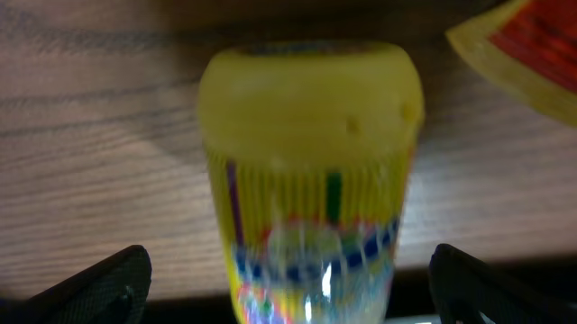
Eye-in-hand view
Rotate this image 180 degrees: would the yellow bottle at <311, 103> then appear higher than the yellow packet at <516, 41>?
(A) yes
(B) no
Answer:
(A) yes
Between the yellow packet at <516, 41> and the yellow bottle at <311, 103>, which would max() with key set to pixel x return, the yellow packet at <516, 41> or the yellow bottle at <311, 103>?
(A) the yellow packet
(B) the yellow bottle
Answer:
(A) the yellow packet
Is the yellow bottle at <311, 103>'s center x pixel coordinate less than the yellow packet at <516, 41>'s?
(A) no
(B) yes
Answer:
(B) yes
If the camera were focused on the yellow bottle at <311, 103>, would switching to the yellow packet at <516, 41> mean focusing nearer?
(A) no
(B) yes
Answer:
(A) no
